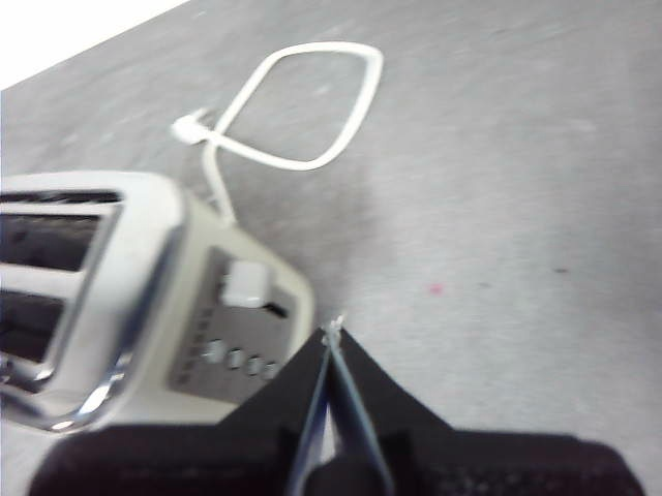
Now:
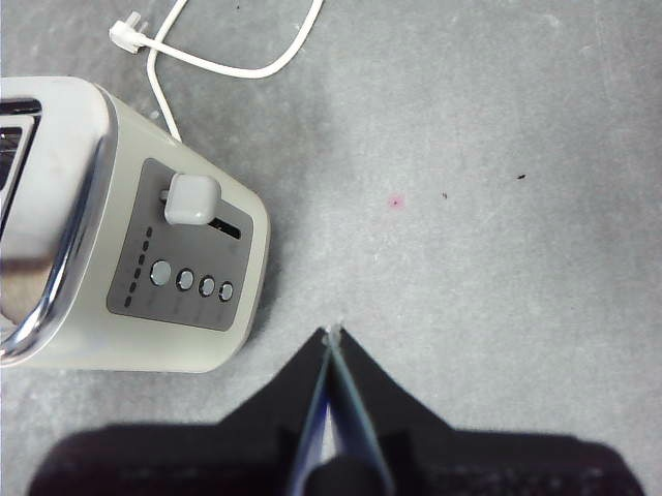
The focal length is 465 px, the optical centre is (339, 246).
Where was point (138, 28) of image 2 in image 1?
[202, 121]
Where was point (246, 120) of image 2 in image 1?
[295, 206]
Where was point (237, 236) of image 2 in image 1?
[284, 317]
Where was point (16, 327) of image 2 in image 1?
[82, 400]
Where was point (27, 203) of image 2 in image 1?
[104, 283]
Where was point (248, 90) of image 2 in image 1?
[298, 179]
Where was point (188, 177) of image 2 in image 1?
[246, 263]
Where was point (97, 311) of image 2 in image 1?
[158, 387]
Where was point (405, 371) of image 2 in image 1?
hidden
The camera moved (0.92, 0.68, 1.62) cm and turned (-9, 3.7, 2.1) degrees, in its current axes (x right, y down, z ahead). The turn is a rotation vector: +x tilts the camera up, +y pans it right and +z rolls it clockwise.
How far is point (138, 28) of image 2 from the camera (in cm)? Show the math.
Match in image 1: (202, 121)
Lens distortion: small
With the camera's turn undone = (202, 121) rotated by (9, -3.7, -2.1) degrees = (153, 41)
Disparity in x = 153 - 138 = 15 px
Pixels from centre = 153 - 339 = -186 px
Depth = (focal length × move right - pixels from centre × move ahead) / disparity = (465 × 0.92 - (-186) × 1.62) / 15 = (427.8 - (-301.32)) / 15 = 729.12 / 15 = 48.6 cm
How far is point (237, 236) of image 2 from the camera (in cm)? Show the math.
Match in image 1: (284, 317)
Lens distortion: small
With the camera's turn undone = (284, 317) rotated by (9, -3.7, -2.1) degrees = (255, 246)
Disparity in x = 255 - 237 = 18 px
Pixels from centre = 255 - 339 = -84 px
Depth = (focal length × move right - pixels from centre × move ahead) / disparity = (465 × 0.92 - (-84) × 1.62) / 18 = (427.8 - (-136.08)) / 18 = 563.88 / 18 = 31.3 cm
